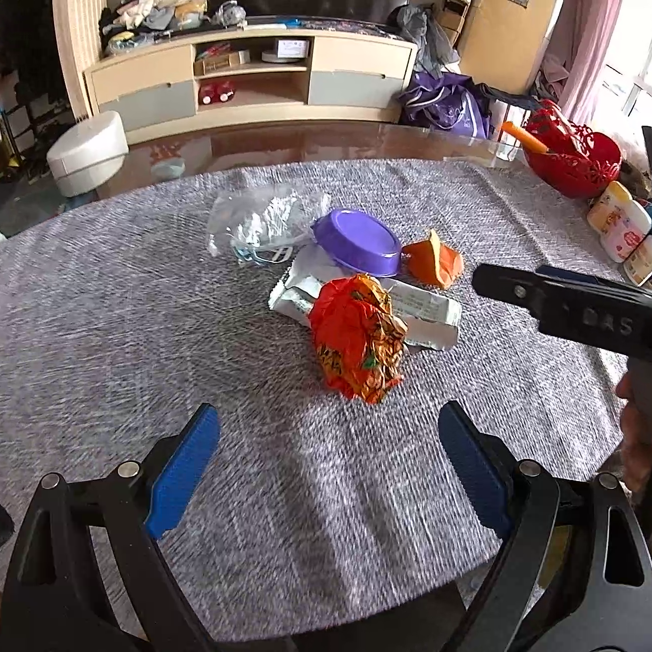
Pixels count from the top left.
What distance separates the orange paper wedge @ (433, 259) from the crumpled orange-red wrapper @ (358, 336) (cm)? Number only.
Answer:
10.2
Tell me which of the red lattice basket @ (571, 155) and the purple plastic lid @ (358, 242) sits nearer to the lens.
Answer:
purple plastic lid
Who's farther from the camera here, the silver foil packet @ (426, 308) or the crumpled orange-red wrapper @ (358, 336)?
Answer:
silver foil packet
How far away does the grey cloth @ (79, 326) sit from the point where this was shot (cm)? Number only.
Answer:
18.2
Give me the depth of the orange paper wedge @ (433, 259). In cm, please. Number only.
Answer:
22.1
